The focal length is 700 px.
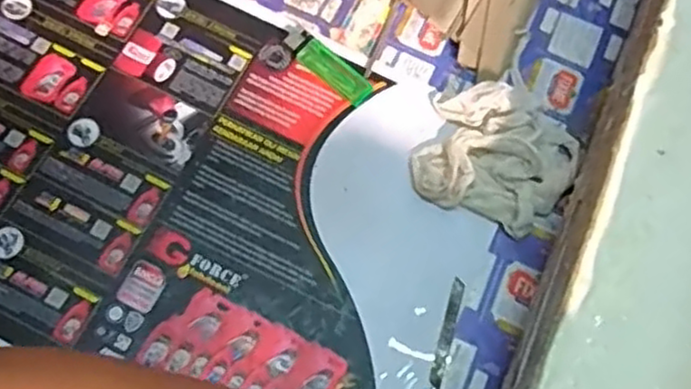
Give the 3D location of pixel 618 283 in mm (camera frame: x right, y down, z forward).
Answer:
(164, 54, 429)

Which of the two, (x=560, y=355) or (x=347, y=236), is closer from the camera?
(x=560, y=355)

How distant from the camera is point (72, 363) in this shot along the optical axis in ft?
0.998

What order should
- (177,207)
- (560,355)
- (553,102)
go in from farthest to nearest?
(553,102), (177,207), (560,355)

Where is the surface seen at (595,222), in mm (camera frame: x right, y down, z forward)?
(152, 17, 432)

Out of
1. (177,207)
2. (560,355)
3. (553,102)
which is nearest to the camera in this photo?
(560,355)

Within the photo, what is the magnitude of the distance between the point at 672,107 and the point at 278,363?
12.63 inches

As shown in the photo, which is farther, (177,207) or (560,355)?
(177,207)

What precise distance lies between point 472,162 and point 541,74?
0.111 m

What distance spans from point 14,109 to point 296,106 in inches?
8.64

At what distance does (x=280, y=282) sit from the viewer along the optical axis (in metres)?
0.514

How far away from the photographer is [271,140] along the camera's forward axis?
552 millimetres

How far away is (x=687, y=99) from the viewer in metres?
0.481

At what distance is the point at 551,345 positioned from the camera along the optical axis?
408mm

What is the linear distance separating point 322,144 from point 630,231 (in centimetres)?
23.2

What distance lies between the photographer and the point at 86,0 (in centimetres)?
57.2

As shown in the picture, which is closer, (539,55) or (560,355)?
(560,355)

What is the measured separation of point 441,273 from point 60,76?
33.6 centimetres

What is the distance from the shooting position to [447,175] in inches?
21.11

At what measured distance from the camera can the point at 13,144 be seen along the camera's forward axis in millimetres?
530

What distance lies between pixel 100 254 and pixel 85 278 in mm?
19

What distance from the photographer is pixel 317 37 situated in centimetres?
57.8

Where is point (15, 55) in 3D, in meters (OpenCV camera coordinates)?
(-0.264, -0.111, 0.552)
